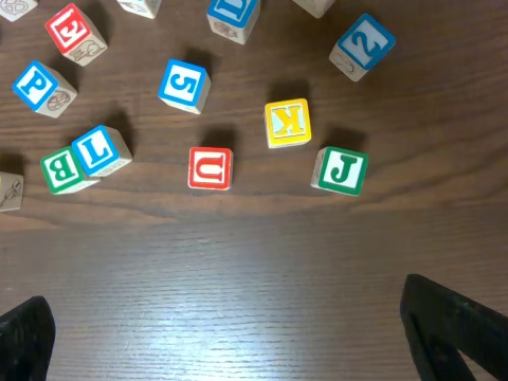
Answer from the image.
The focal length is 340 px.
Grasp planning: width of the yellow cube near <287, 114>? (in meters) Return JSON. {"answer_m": 0.031}
